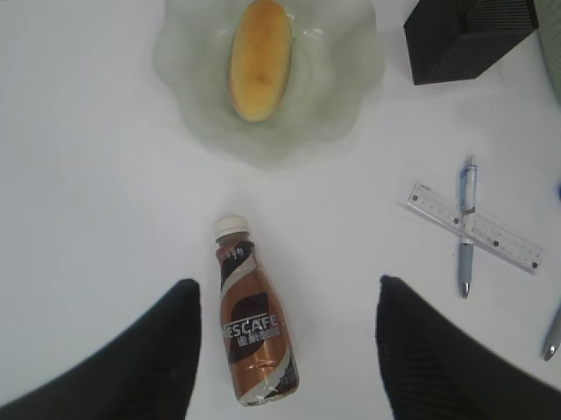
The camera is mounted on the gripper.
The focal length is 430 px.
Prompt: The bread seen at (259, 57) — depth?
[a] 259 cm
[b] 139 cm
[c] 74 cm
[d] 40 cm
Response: d

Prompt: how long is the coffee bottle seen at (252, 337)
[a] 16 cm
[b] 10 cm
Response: a

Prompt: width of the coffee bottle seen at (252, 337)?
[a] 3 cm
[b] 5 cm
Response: b

